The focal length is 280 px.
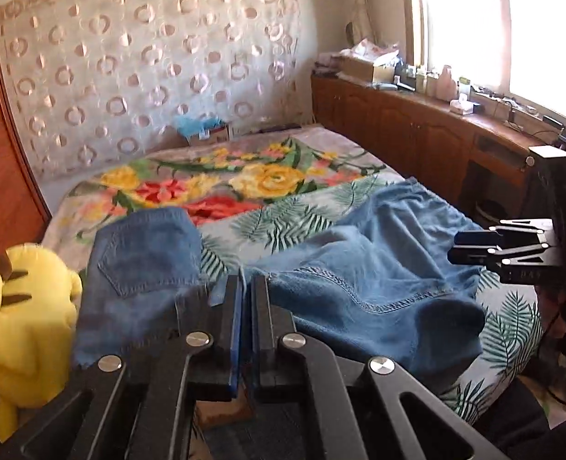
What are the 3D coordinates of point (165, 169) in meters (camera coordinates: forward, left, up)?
(1.226, 0.542, 0.283)

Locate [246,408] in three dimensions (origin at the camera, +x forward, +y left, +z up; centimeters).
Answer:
(20.7, 2.7, -15.3)

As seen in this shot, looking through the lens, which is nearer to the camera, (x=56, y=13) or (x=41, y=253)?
(x=41, y=253)

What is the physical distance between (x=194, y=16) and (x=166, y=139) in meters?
0.927

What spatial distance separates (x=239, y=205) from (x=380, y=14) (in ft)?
6.217

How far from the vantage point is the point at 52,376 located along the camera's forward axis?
1.105ft

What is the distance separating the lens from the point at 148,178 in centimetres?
114.2

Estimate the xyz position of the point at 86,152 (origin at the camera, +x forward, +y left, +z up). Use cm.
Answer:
(160.7, 137.2, 54.4)

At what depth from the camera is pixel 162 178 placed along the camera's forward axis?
3.820 feet

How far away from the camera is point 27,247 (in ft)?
1.475

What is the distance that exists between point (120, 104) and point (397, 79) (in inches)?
74.93

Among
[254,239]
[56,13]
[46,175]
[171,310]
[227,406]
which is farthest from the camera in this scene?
[46,175]

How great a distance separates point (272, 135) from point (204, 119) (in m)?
0.660

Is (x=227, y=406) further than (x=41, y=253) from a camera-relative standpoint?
No

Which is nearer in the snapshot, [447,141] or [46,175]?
[447,141]

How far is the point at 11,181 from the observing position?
0.660 meters

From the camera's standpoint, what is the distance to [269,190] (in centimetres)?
107.9

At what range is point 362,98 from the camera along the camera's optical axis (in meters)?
1.730

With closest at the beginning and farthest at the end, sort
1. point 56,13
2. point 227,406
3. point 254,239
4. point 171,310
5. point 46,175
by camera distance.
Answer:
point 227,406 → point 171,310 → point 254,239 → point 56,13 → point 46,175

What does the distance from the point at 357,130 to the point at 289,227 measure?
1665 millimetres

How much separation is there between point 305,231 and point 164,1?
6.205 ft

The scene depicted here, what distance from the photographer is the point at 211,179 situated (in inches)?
45.76

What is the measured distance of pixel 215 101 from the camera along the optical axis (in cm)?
187.7
